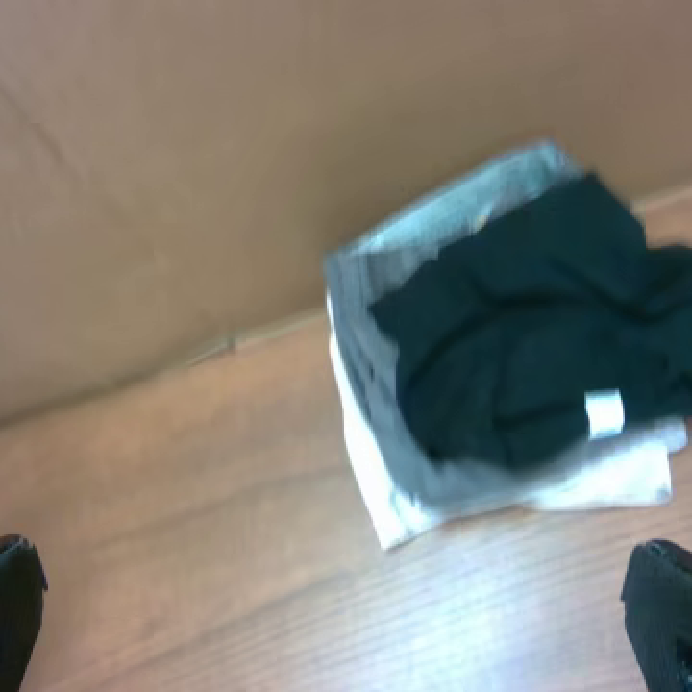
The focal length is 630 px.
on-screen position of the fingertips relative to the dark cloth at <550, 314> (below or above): below
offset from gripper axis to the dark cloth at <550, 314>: right: 0.170 metres and down: 0.113 metres
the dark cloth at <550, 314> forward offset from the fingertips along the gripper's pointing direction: 0.389 metres
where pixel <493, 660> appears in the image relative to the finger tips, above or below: below
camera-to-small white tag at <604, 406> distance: 0.461 metres
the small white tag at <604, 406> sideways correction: right: 0.199 metres
